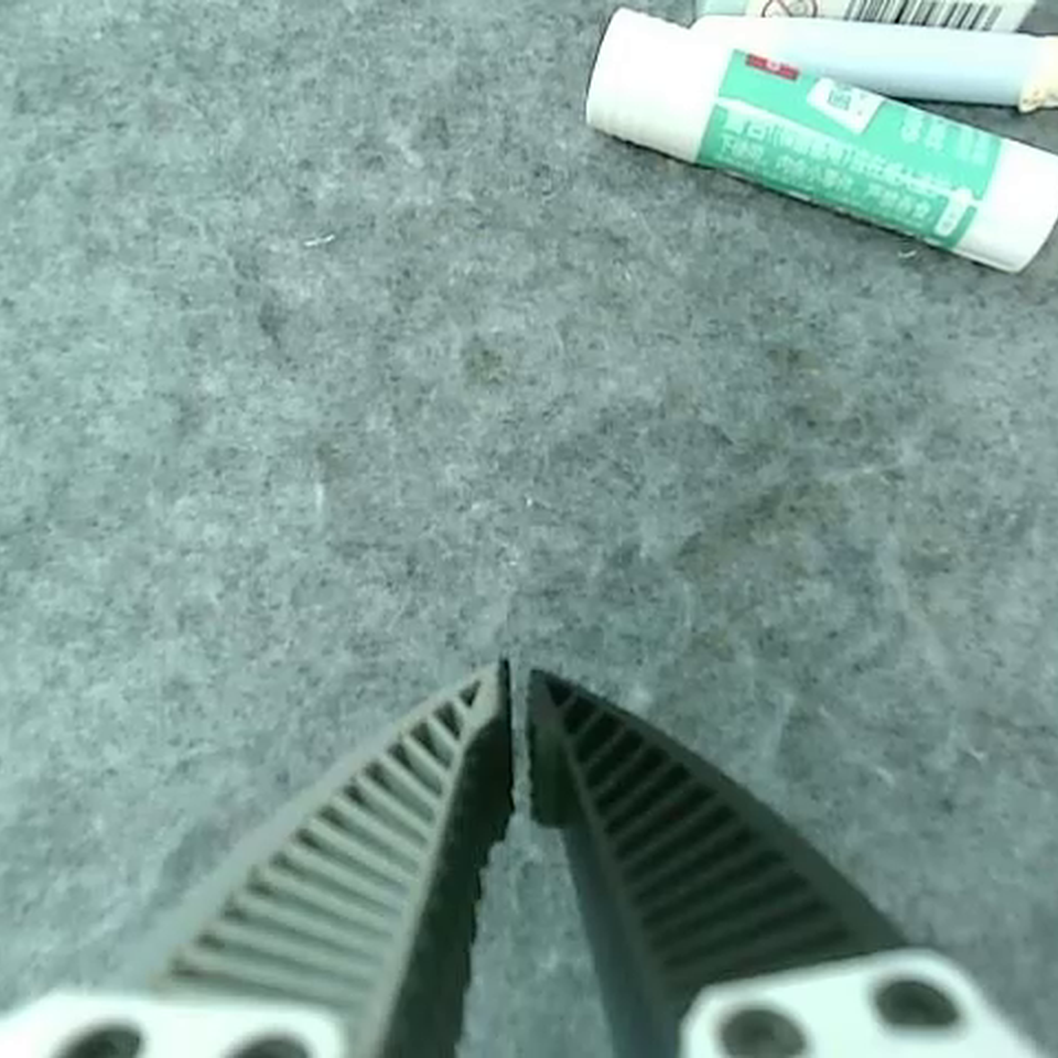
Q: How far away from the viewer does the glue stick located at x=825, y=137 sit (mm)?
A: 164
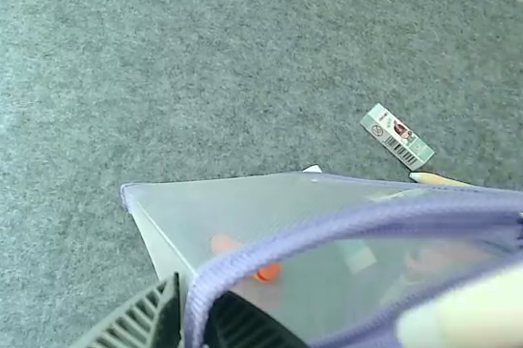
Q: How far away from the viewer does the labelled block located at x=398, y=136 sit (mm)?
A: 354
